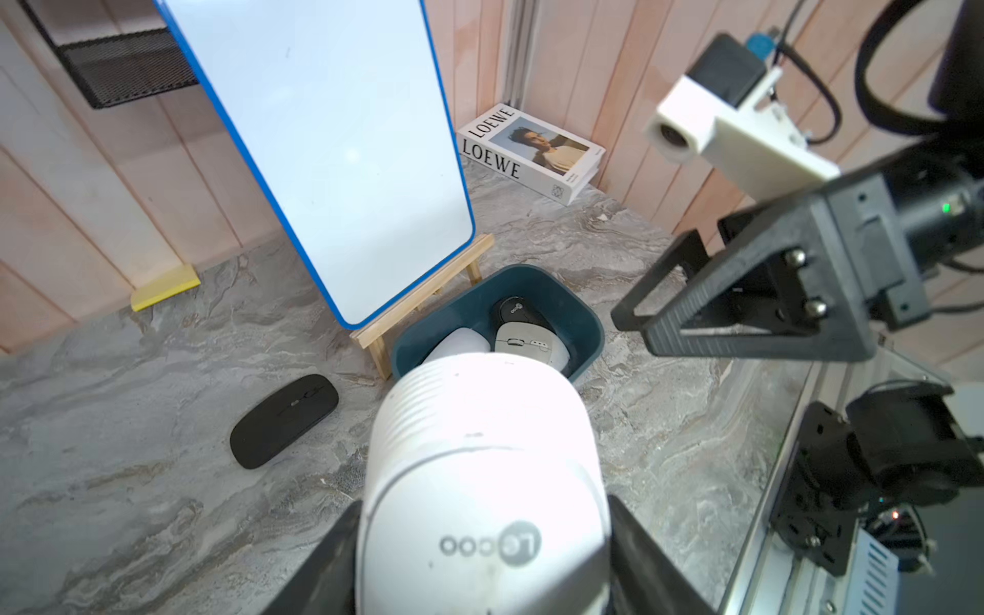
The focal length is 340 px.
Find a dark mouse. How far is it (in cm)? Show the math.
Pixel: (295, 406)
Opposite edges: (266, 398), (297, 438)
Apparent size = √((297 - 266)² + (438 - 398)²) = 51 px
Physical size ≈ 5.7 cm
Depth = focal length · physical size / apparent size = 340 · 5.7 / 51 = 38.0 cm
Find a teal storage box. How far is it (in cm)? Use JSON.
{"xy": [524, 280], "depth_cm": 47.8}
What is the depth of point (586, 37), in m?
0.642
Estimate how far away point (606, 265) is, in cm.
56.9
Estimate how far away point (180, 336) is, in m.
0.430
